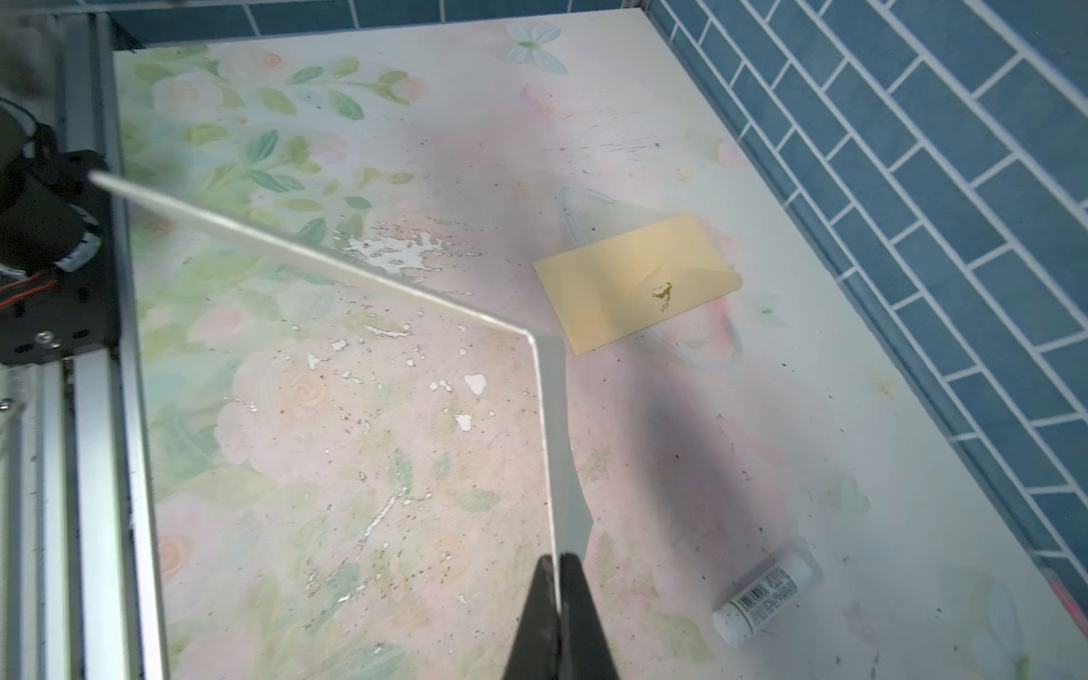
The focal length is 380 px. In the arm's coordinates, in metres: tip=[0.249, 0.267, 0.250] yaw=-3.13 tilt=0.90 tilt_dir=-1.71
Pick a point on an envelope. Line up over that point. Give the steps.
Envelope: at (625, 281)
Going straight down, the gripper lands at: (496, 551)
Gap right in the image ≈ 0.130 m
Gap up in the image ≈ 0.254 m
Image right, in the arm's axes = (cos(yaw), sin(yaw)) = (cos(-3.13), sin(-3.13)) = (-1.000, -0.012)
Image up, in the arm's axes = (-sin(yaw), cos(yaw)) = (0.012, -1.000)
Move = gap right × image right + gap up × image up = 0.130 × (-1.000, -0.012) + 0.254 × (0.012, -1.000) = (-0.127, -0.256) m
New position = tip + move = (0.249, 0.267) + (-0.127, -0.256) = (0.122, 0.011) m
Distance to move = √((-0.127)² + (-0.256)²) = 0.286 m
Lined up before moving (within 0.02 m)? 0.286 ≥ 0.02, so no
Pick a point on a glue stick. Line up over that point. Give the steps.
Glue stick: at (787, 579)
Going straight down, the gripper lands at: (496, 551)
Gap right in the image ≈ 0.239 m
Gap up in the image ≈ -0.022 m
Image right, in the arm's axes = (cos(yaw), sin(yaw)) = (cos(-3.13), sin(-3.13)) = (-1.000, -0.012)
Image up, in the arm's axes = (-sin(yaw), cos(yaw)) = (0.012, -1.000)
Move = gap right × image right + gap up × image up = 0.239 × (-1.000, -0.012) + (-0.022) × (0.012, -1.000) = (-0.239, 0.019) m
New position = tip + move = (0.249, 0.267) + (-0.239, 0.019) = (0.010, 0.286) m
Distance to move = √((-0.239)² + 0.019²) = 0.240 m
Lined up before moving (within 0.02 m)? 0.240 ≥ 0.02, so no
